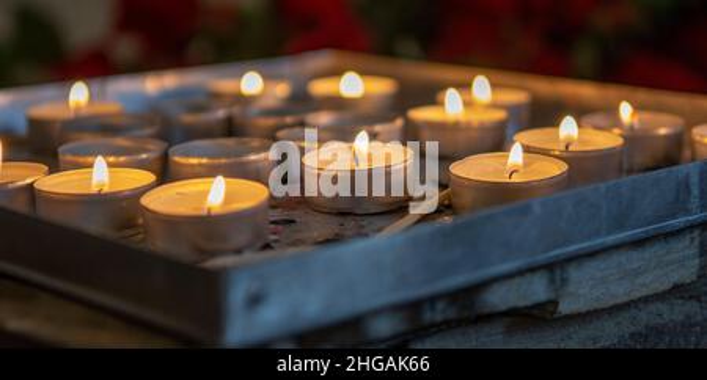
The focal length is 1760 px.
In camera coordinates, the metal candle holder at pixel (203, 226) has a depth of 54.2 centimetres.
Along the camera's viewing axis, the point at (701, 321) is 59.9 centimetres out.
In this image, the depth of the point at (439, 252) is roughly 51.4 centimetres.
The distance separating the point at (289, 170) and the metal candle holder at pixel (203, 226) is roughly 10.2 centimetres.
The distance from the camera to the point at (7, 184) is 59.4 centimetres.
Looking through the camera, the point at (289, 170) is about 64.0 centimetres away.
